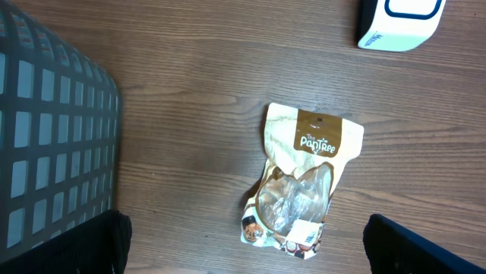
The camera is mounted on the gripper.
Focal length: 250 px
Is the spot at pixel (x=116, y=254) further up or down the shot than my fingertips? down
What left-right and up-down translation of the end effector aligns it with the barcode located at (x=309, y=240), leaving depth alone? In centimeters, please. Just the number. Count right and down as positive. 9.9, 23.2
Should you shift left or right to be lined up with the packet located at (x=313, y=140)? right
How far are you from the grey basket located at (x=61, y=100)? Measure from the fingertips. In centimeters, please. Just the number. 22.3
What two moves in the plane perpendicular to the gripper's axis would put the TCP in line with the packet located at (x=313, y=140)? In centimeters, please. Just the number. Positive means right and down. 9.8, 8.7
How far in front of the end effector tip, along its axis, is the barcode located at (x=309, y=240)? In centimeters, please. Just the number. 19.6
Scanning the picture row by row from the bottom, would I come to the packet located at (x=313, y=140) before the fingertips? no
